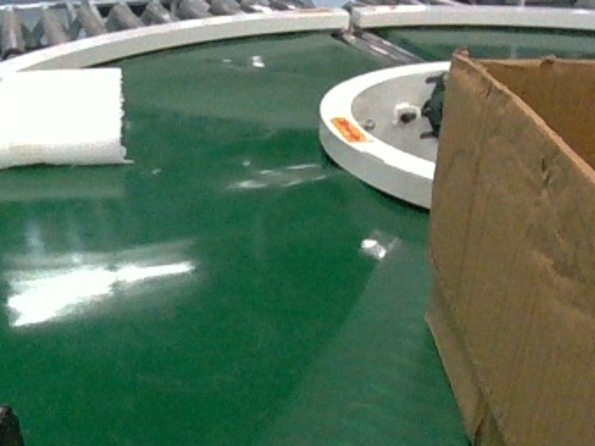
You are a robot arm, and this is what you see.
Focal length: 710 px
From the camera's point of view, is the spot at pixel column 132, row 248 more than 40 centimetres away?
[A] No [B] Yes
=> [B]
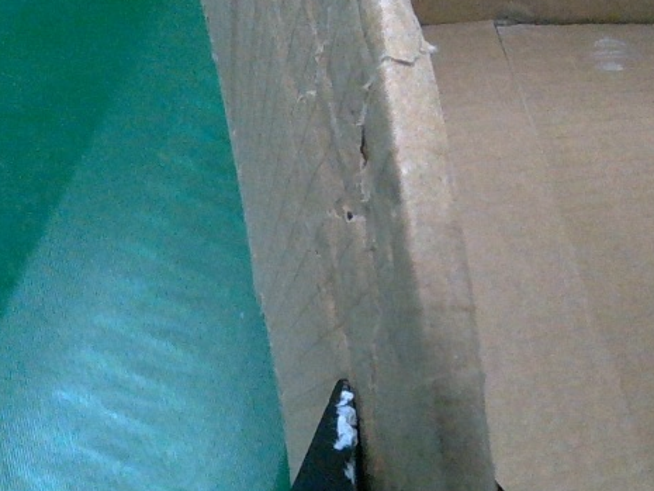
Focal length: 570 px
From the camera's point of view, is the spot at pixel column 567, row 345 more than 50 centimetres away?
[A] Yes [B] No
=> [B]
